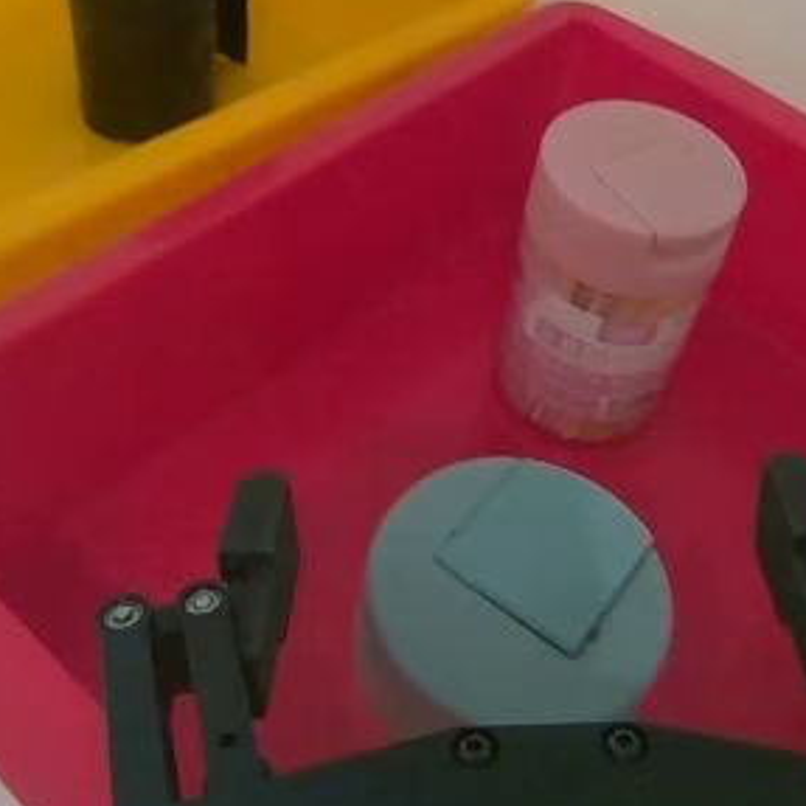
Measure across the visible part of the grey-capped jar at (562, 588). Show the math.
Real size ≈ 4.9 cm
Opposite edges: (365, 602), (670, 581)
Size in pixels = √((670 - 365)² + (602 - 581)²) = 306 px
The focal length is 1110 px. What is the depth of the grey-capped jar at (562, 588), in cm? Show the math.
Depth = focal length × real size / size in pixels = 1110 × 4.9 / 306 = 17.8 cm
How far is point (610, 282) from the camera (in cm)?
25.2
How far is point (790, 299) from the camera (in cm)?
32.2
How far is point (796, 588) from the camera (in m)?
0.153
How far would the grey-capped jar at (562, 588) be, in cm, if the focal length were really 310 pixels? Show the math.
Depth = focal length × real size / size in pixels = 310 × 4.9 / 306 = 5.0 cm
